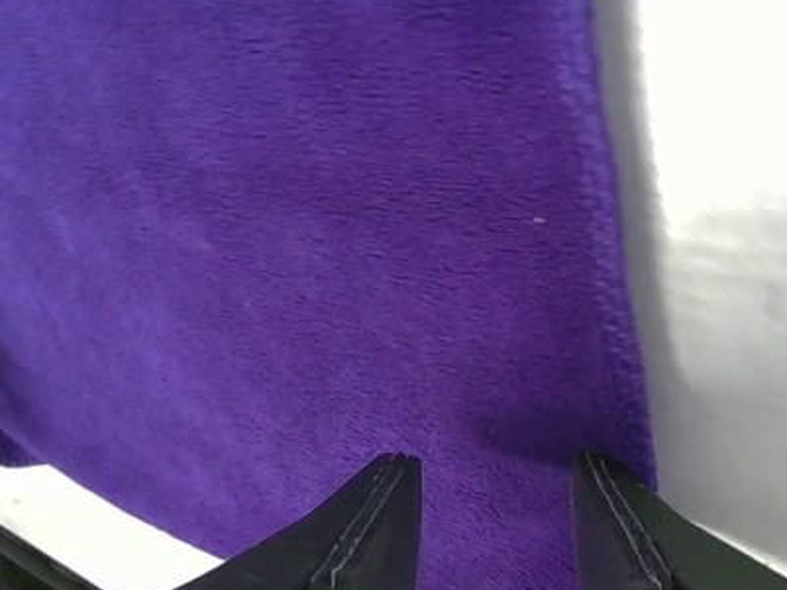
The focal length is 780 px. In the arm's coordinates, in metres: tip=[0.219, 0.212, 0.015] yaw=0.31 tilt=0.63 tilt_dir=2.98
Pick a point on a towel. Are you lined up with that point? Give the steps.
Towel: pixel (269, 191)
Going straight down, the gripper lands at: (501, 442)
Offset right in the image: about -0.058 m
Offset up in the image: about 0.039 m
Image right, in the arm's axes = (cos(yaw), sin(yaw)) = (cos(0.31), sin(0.31)) = (0.952, 0.305)
Image up, in the arm's axes = (-sin(yaw), cos(yaw)) = (-0.305, 0.952)
Move = offset right * image right + offset up * image up = -0.058 * (0.952, 0.305) + 0.039 * (-0.305, 0.952) = (-0.067, 0.019) m
Target = tip + move = (0.219, 0.212) + (-0.067, 0.019) = (0.152, 0.231) m
Distance to move = sqrt((-0.067)^2 + 0.019^2) = 0.070 m
Lined up (within 0.02 m)? 0.070 >= 0.02, so no
